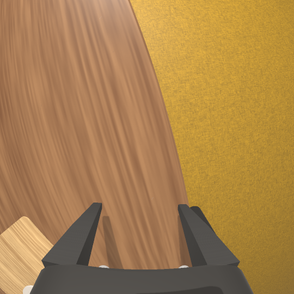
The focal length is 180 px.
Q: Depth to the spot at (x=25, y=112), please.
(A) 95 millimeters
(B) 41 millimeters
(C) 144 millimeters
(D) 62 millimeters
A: (C) 144 millimeters
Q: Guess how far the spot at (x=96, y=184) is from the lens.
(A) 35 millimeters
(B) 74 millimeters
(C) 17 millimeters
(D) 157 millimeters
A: (D) 157 millimeters
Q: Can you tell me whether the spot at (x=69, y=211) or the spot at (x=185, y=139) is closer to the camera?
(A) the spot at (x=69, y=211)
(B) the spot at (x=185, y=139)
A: (A) the spot at (x=69, y=211)
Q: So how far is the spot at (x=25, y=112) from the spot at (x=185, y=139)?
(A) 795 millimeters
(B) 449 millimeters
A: (A) 795 millimeters
